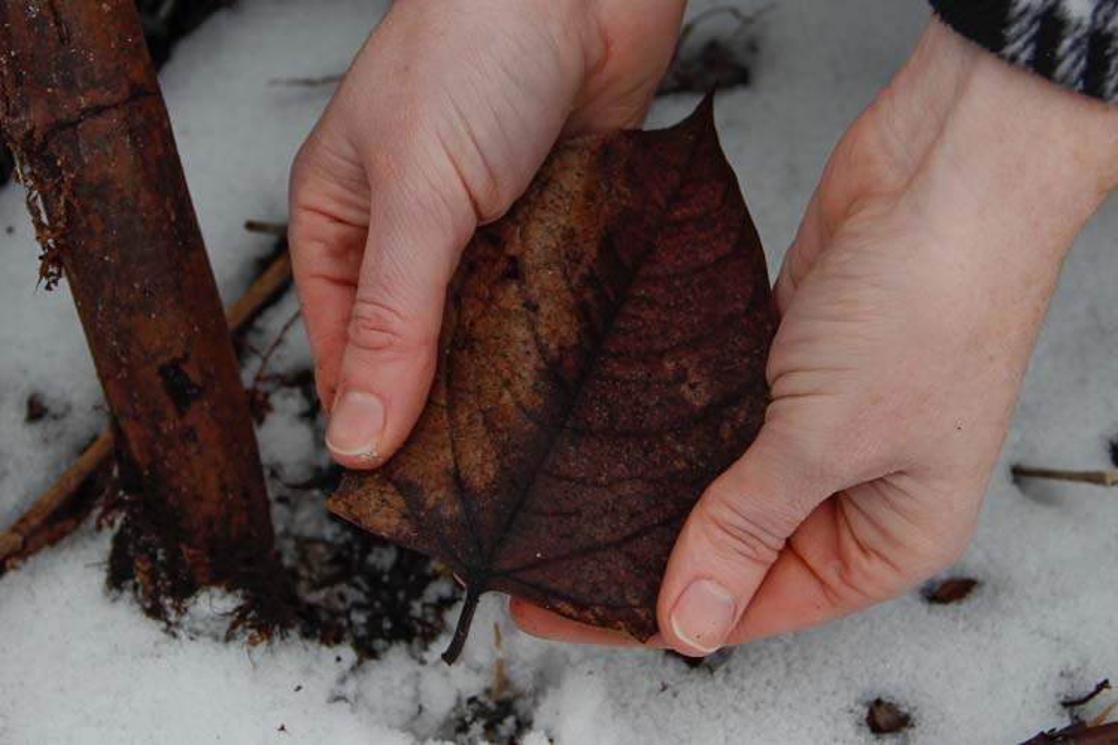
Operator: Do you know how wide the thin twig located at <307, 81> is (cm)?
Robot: Approximately 0.3cm
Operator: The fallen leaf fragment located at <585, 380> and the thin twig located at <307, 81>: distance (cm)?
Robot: Approximately 18.9cm
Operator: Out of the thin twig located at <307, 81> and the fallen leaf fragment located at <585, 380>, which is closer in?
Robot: The fallen leaf fragment
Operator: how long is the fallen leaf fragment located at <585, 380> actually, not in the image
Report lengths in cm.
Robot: Approximately 13.6cm
